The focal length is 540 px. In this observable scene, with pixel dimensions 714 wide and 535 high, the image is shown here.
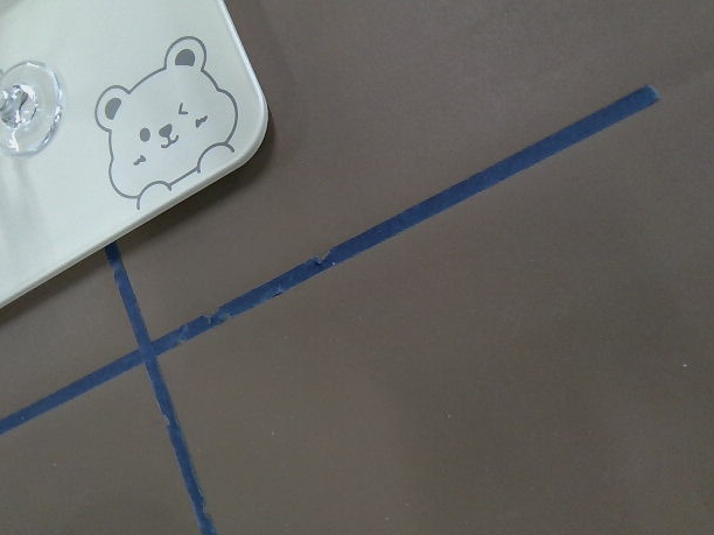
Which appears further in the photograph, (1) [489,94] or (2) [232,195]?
(2) [232,195]

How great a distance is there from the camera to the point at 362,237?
308 mm

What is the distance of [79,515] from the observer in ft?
1.159

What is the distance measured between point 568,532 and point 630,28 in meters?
0.253

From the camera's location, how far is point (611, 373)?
10.37 inches

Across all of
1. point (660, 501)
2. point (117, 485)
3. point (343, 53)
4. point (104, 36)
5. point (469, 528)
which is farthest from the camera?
point (104, 36)

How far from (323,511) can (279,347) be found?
0.311 feet

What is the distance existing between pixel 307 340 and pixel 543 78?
19.3cm

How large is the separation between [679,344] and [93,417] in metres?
0.348

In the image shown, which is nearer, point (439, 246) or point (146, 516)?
point (439, 246)

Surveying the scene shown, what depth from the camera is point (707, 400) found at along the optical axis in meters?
0.250

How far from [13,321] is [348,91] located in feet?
0.941

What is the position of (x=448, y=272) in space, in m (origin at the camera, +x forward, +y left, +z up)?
(0.291, -0.049, -0.003)

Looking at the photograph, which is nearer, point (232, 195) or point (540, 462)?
point (540, 462)

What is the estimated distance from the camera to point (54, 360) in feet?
1.214

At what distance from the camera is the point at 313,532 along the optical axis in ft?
0.996

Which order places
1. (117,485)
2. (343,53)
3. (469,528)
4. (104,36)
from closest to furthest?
(469,528) → (343,53) → (117,485) → (104,36)

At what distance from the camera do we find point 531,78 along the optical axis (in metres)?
0.285

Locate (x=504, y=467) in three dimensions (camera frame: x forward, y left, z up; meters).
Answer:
(0.275, -0.075, -0.102)

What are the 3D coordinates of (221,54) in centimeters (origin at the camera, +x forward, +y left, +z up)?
(34.4, 8.7, 13.6)

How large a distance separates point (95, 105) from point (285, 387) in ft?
0.778

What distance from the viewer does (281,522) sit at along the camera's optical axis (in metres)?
0.310

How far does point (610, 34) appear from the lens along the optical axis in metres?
0.275
